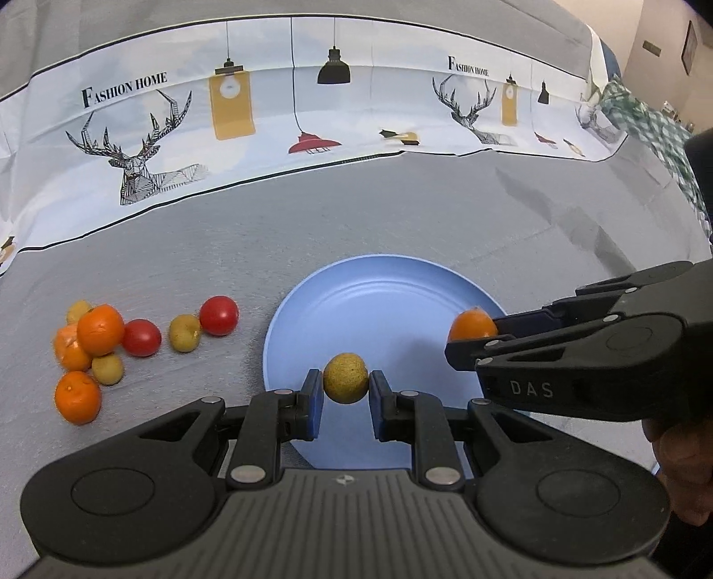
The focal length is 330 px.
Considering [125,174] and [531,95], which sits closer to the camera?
[125,174]

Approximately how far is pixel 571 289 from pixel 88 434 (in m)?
0.49

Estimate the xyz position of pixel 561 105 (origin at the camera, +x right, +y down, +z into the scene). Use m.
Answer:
(0.626, -0.566, 0.704)

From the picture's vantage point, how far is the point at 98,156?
13.50 inches

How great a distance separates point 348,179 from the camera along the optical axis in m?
0.40

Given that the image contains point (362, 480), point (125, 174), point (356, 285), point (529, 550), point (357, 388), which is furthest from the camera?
point (125, 174)

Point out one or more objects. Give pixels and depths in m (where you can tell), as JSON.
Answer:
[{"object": "small yellow-green fruit", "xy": [346, 377], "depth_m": 0.144}, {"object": "grey cloth", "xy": [401, 223], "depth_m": 0.357}, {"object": "green checked cloth", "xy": [659, 129]}, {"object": "blue plate", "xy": [379, 307], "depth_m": 0.272}]

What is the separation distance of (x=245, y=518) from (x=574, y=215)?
0.53m

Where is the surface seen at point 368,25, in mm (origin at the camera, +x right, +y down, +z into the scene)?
(32, -447, 406)

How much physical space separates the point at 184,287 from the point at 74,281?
0.424 feet

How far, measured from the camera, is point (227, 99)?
401 millimetres

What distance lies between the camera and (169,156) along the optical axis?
0.39 meters

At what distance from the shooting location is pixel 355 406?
8.59 inches

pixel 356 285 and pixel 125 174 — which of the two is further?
pixel 125 174

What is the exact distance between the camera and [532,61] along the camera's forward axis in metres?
0.58

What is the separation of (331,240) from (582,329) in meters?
0.25

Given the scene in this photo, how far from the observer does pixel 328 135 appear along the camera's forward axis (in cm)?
46.6

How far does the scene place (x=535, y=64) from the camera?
0.59 m
